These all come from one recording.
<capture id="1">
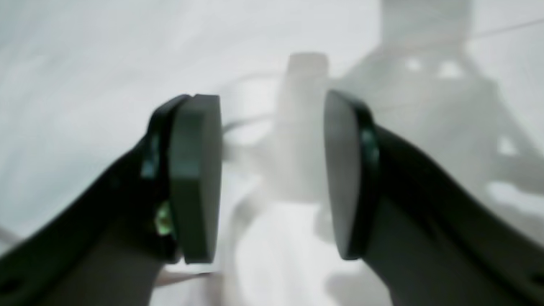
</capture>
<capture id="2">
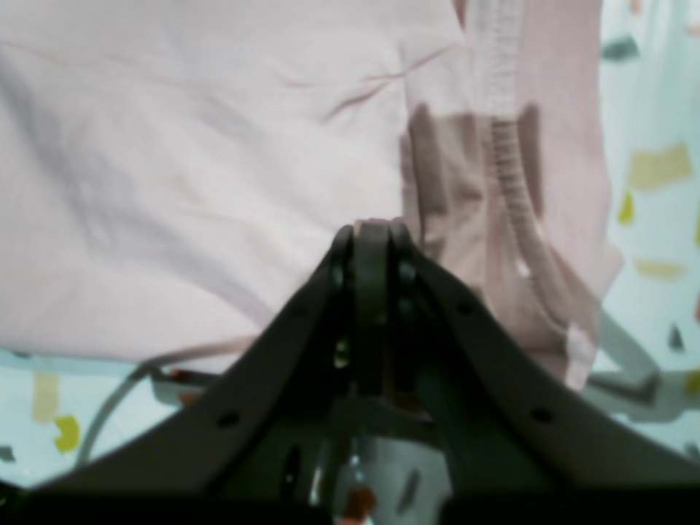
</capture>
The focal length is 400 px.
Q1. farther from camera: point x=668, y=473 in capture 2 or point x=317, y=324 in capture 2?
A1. point x=317, y=324 in capture 2

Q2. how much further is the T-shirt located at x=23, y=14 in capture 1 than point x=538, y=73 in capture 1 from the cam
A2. 8.2 centimeters

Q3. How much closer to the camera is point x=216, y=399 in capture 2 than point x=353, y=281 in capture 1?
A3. 13.8 centimeters

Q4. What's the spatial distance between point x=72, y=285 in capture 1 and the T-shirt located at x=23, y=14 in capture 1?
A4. 27.0 centimeters

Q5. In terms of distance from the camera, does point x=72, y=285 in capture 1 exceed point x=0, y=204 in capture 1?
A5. nope

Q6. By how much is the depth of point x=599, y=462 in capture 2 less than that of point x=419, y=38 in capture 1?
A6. 14.3 centimeters

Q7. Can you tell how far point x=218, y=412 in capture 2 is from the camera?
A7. 6.1 centimeters

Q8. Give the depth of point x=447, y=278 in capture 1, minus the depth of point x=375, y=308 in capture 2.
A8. -2.6 centimeters

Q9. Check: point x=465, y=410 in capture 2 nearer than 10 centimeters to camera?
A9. yep

